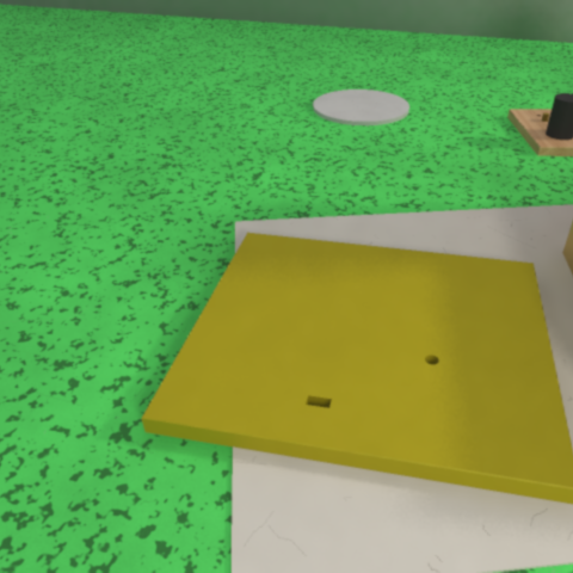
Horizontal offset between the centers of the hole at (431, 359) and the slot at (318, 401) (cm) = 6
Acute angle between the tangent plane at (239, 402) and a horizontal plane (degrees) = 0
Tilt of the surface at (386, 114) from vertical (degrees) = 88
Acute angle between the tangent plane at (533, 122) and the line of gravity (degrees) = 90
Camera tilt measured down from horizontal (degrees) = 36
